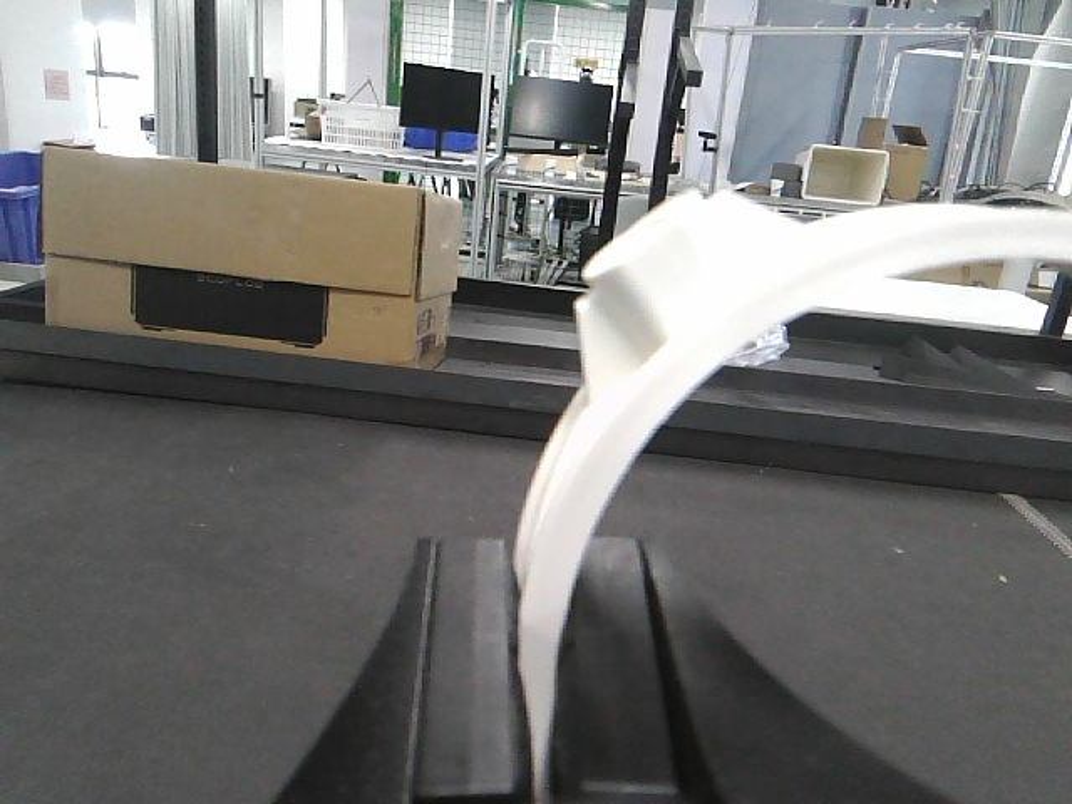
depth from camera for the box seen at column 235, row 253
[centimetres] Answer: About 99.5 cm.
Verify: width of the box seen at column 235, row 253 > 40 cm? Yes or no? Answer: No.
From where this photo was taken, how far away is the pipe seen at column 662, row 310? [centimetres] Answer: About 9.8 cm.
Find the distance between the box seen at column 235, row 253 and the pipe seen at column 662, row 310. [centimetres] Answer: About 98.1 cm.
